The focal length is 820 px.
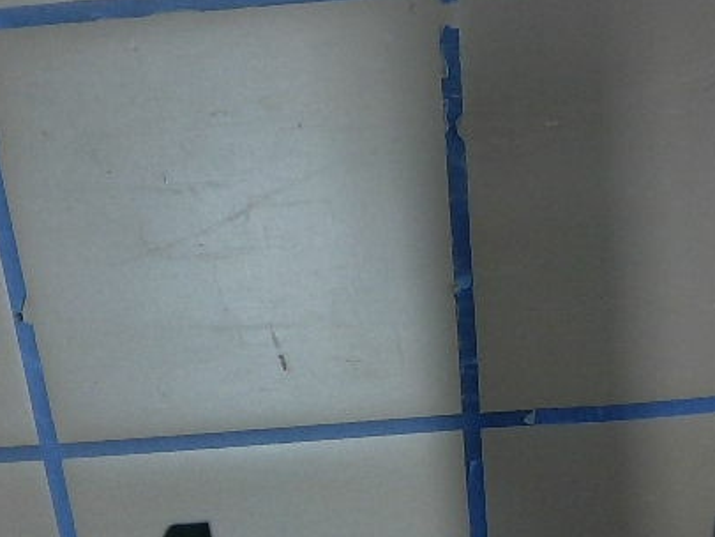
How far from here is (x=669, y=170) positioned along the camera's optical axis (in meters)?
0.42

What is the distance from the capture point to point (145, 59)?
412 millimetres

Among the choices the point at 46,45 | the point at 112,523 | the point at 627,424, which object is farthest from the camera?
the point at 112,523

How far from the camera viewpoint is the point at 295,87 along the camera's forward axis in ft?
1.36

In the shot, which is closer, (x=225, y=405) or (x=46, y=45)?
(x=46, y=45)

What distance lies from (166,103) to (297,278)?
113mm

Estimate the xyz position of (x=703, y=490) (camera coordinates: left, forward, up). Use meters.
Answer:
(-0.202, 0.475, -0.130)

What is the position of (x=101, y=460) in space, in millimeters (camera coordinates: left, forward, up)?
(147, 483, -110)

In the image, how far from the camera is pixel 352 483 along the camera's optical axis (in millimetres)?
481

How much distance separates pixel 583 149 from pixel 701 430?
180 mm

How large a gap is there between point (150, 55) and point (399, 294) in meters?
0.18

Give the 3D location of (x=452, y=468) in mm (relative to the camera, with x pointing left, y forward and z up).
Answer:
(-55, 476, -116)

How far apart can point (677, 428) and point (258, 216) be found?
264 millimetres

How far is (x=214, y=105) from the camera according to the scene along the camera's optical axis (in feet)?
1.37

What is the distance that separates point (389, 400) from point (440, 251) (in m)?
0.09

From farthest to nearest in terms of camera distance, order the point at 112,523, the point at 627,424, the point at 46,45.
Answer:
1. the point at 112,523
2. the point at 627,424
3. the point at 46,45

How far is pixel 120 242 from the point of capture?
44.2 cm

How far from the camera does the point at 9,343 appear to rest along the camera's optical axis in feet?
1.52

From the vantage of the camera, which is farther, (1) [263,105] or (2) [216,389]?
(2) [216,389]

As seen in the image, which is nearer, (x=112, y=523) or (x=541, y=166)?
(x=541, y=166)

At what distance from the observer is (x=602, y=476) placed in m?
0.47

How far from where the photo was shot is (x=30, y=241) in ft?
1.46

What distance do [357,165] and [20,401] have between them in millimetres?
234
